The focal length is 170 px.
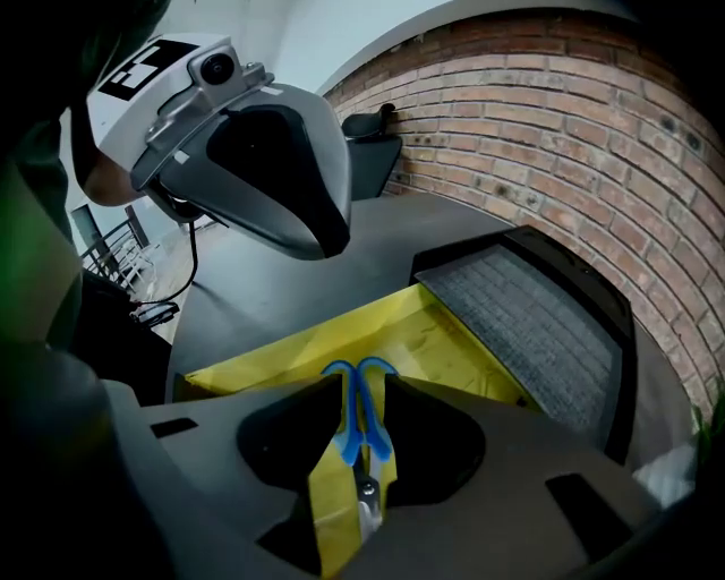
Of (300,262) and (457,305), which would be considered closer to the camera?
(457,305)

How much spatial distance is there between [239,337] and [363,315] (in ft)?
0.475

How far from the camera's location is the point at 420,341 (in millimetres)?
153

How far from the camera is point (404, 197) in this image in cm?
54.6

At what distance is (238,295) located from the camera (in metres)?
0.215

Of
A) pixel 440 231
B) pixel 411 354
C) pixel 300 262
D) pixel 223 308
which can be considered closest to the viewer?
pixel 411 354

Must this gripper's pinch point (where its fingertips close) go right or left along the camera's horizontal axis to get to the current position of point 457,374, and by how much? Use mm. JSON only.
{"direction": "right", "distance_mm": 88}

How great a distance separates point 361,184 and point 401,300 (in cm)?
75.9

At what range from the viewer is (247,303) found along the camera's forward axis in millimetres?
203

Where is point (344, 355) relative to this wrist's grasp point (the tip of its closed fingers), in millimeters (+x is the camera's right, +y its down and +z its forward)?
(-8, 3, 39)

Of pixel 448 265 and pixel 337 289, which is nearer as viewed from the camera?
pixel 448 265

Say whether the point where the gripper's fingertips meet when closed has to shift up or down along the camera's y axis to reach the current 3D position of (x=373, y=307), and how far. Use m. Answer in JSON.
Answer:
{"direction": "up", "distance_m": 0.040}

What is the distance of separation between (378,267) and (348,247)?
81 millimetres

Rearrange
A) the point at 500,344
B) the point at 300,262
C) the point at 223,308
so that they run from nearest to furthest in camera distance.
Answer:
the point at 500,344
the point at 223,308
the point at 300,262

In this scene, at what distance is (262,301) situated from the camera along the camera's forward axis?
20.4 cm

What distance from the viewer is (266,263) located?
0.271 meters

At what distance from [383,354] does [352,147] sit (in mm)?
995

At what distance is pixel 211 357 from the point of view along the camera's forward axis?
14.4 centimetres

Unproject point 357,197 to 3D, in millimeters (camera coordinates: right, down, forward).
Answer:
(-23, -447, 751)

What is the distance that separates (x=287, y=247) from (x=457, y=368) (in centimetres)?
15.6

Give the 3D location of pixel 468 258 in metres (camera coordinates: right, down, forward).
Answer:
(0.107, -0.033, 0.154)

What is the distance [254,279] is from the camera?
24.0 centimetres

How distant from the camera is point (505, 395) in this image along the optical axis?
4.17 inches

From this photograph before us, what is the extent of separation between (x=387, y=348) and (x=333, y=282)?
0.117 metres

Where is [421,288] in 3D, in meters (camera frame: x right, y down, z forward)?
(0.055, -0.003, 0.152)

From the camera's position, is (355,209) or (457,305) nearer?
(457,305)

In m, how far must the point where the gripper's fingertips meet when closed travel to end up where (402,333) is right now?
0.071
